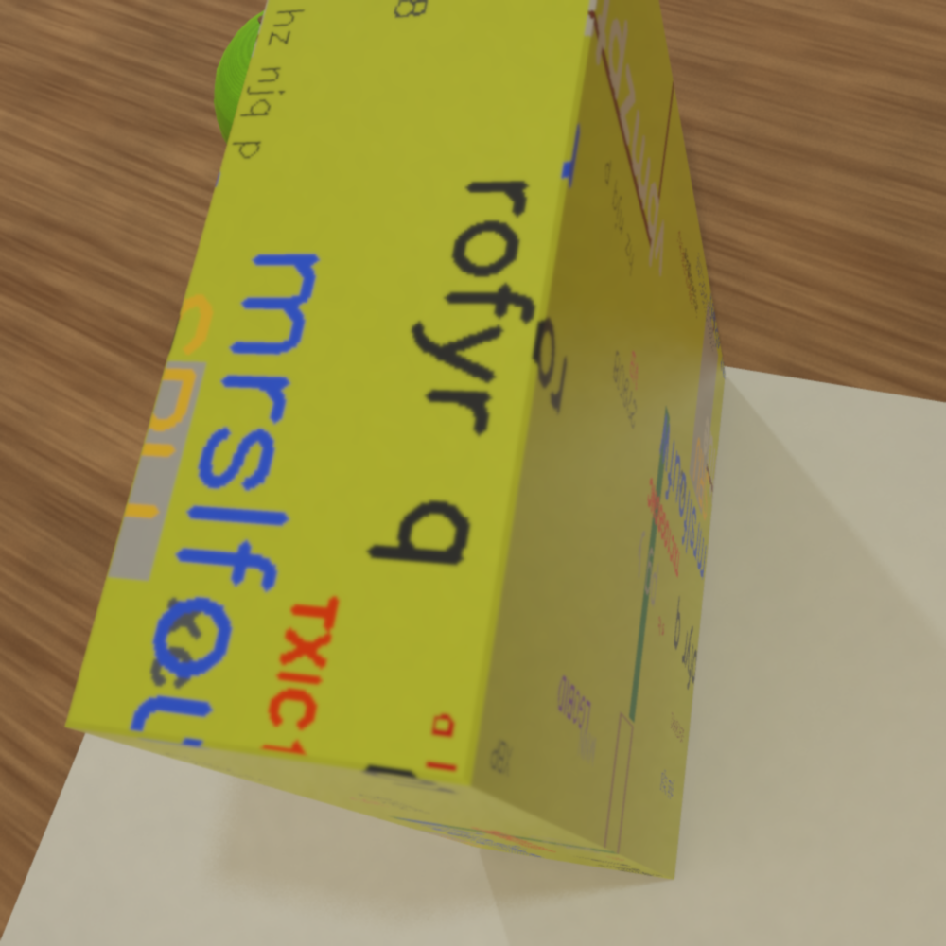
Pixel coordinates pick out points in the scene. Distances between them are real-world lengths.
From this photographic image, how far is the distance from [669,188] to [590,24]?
3.09 inches

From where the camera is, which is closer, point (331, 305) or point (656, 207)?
point (331, 305)

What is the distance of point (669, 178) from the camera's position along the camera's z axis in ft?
0.814

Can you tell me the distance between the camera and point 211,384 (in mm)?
168

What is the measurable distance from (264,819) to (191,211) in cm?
24.1

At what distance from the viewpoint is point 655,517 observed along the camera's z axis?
25.5 centimetres

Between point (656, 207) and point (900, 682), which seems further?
point (900, 682)

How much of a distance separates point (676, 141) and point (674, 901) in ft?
0.658

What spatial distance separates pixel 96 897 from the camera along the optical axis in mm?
365

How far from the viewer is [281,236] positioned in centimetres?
17.5

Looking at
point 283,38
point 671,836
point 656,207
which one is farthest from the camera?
point 671,836

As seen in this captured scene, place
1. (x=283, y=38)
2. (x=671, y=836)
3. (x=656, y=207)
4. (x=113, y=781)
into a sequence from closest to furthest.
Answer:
(x=283, y=38) → (x=656, y=207) → (x=671, y=836) → (x=113, y=781)

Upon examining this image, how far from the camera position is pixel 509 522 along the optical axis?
148mm

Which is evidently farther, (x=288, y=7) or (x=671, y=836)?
(x=671, y=836)

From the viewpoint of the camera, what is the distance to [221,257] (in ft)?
0.580

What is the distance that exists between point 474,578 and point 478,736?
0.064 feet

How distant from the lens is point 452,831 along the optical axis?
0.855 feet

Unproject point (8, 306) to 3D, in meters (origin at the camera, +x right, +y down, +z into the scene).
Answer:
(-0.188, -0.068, 0.472)

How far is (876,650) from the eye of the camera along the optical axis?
328 mm

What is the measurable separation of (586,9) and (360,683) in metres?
0.105

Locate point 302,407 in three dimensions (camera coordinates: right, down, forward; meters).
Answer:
(-0.024, -0.009, 0.163)

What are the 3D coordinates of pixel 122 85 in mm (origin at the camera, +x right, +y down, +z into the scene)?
(-151, -167, 501)
